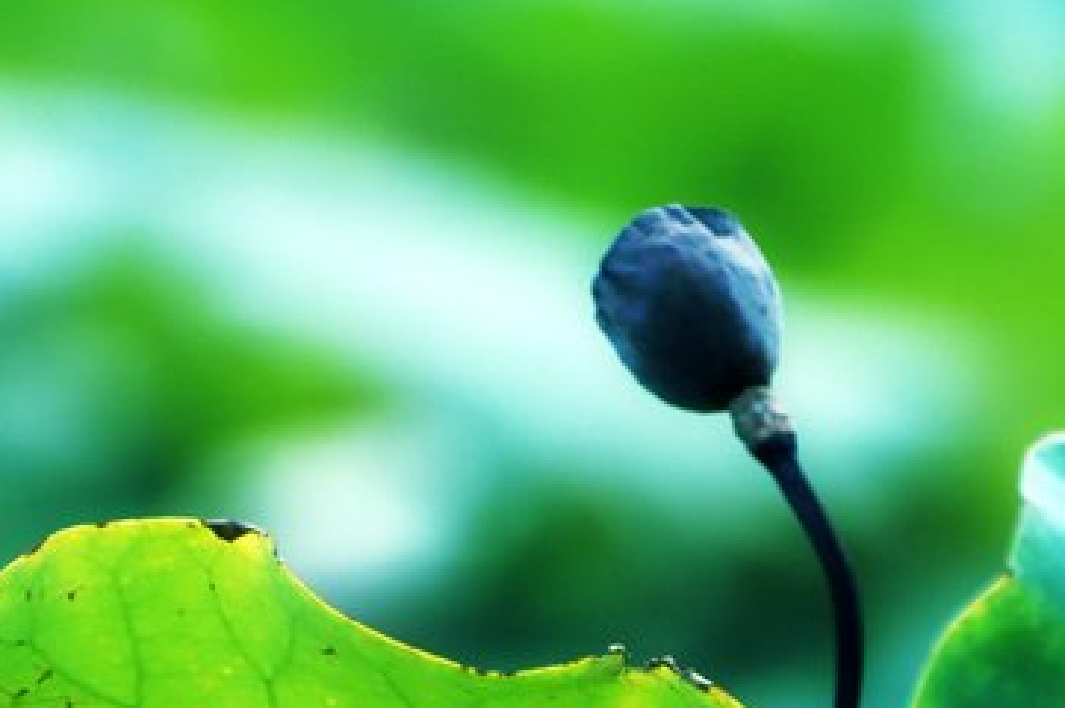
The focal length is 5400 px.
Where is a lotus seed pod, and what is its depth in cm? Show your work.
Pixel: (688, 305)
Edges: (647, 210), (733, 402)
Size in pixels = sqrt((733 - 647)^2 + (402 - 210)^2) = 210 px
Actual size ≈ 5.0 cm
Distance from the camera = focal length * actual size / size in pixels = 5400 * 5.0 / 210 = 128.6 cm
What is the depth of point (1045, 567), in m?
1.29
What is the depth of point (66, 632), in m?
1.37
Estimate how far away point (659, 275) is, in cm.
129.2
